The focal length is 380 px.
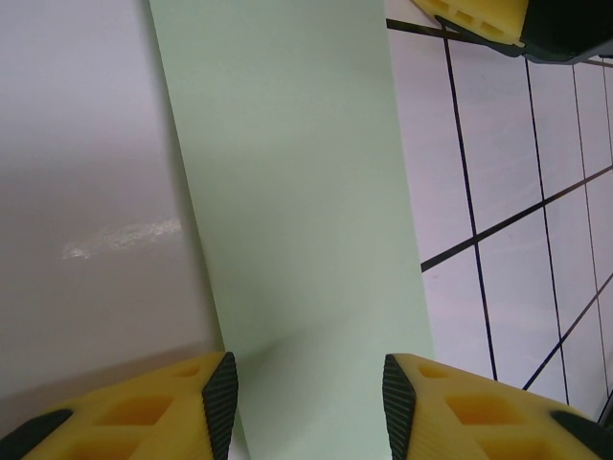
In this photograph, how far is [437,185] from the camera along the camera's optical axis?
16.9 centimetres

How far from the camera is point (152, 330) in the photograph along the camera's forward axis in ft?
0.29

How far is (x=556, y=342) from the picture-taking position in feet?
0.86

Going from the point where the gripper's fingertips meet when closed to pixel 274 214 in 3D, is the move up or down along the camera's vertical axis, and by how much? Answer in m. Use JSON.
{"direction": "up", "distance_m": 0.040}

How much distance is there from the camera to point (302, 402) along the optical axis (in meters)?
0.12

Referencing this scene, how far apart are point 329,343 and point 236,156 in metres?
0.07

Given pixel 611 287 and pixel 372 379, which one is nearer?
pixel 372 379

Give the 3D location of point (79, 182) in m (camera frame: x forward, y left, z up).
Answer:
(0.081, 0.048, 0.011)

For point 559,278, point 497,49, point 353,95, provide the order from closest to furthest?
point 353,95 → point 497,49 → point 559,278

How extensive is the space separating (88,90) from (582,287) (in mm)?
356

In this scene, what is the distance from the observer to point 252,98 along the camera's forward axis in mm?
109

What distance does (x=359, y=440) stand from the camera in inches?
5.22

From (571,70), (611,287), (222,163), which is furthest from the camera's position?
(611,287)

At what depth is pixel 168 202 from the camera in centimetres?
9.2

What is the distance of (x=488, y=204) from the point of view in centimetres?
20.1

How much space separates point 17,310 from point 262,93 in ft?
0.27

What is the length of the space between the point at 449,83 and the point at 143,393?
0.18m

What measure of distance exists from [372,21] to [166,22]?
84 mm

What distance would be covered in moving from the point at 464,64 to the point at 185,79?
0.15m

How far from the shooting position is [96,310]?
0.08 metres

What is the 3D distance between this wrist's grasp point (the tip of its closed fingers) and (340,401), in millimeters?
42

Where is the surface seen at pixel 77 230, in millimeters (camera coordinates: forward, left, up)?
(80, 48, 0)

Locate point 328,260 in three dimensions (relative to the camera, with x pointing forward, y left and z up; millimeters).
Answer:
(126, -8, -9)

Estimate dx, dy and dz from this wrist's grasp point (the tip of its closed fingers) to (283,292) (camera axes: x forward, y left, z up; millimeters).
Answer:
(20, 8, 16)

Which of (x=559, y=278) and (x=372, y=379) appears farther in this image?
(x=559, y=278)

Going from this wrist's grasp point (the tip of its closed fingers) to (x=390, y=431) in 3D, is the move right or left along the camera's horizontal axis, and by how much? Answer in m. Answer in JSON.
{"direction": "right", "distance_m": 0.019}

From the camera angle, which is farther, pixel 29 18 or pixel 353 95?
pixel 353 95
